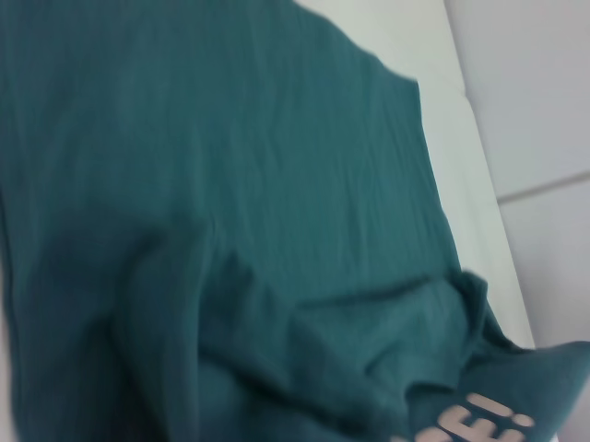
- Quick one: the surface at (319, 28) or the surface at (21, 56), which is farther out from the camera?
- the surface at (319, 28)
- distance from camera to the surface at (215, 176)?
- 32.6 centimeters
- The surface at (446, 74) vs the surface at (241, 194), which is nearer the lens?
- the surface at (241, 194)
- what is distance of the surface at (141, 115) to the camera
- 28.9 centimeters
